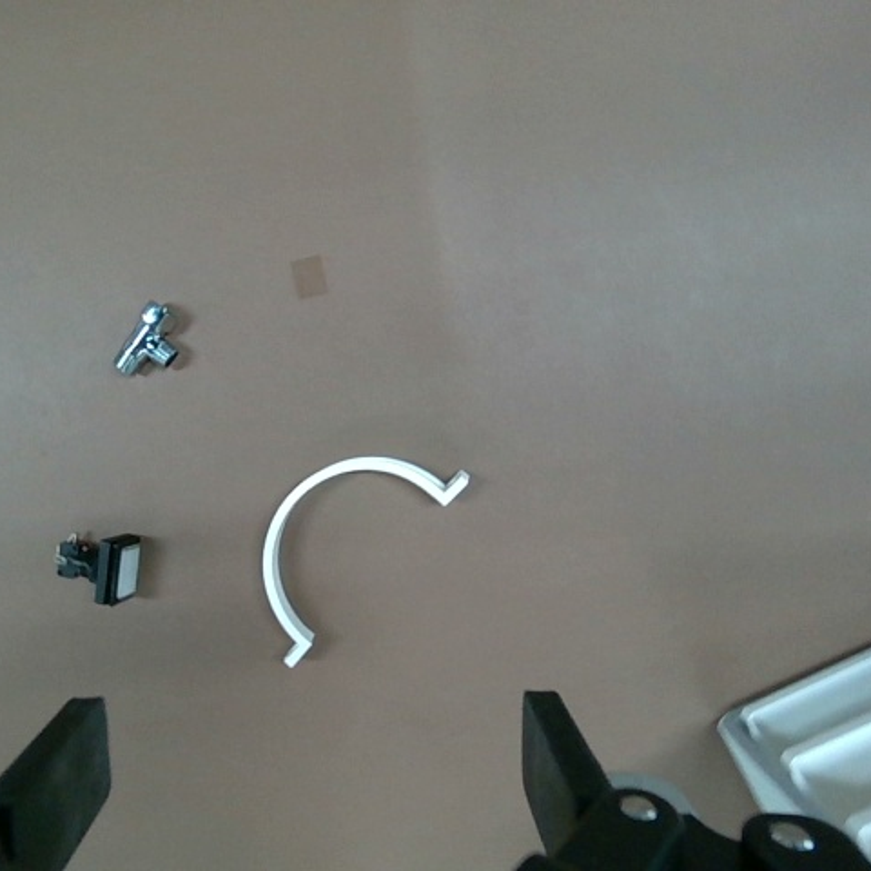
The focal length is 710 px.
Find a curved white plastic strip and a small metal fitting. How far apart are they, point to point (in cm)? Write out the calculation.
Curved white plastic strip: pixel (443, 494), depth ~ 51.6 cm
Small metal fitting: pixel (146, 343), depth ~ 53.1 cm
Offset in the image plane ~ 25.0 cm
Depth offset = 53.1 - 51.6 = 1.5 cm
Distance = sqrt(offset in the image plane**2 + depth offset**2) = sqrt(25.0**2 + 1.5**2) = 25.0 cm
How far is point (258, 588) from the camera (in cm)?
55.1
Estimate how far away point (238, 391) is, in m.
0.542
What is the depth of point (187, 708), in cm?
56.2
